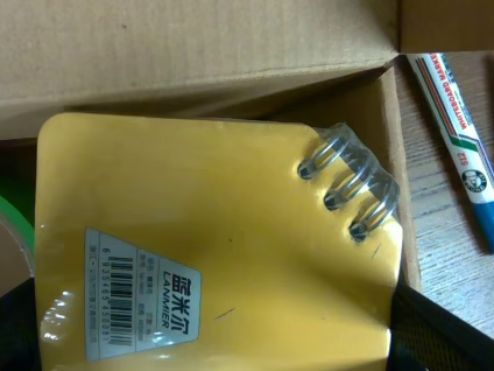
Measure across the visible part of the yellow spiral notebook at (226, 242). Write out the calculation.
Actual size ≈ 7.6 cm
Edge pixels: (36, 241), (401, 243)
Size in pixels = √((401 - 36)² + (243 - 241)²) = 365 px
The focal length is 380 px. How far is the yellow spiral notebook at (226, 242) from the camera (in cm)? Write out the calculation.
Distance = focal length × actual size / size in pixels = 380 × 7.6 / 365 = 7.9 cm
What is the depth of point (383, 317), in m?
0.083
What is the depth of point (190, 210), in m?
0.077
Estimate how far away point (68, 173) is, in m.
0.078
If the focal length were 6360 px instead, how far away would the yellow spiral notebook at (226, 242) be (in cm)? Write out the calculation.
Distance = focal length × actual size / size in pixels = 6360 × 7.6 / 365 = 132.4 cm
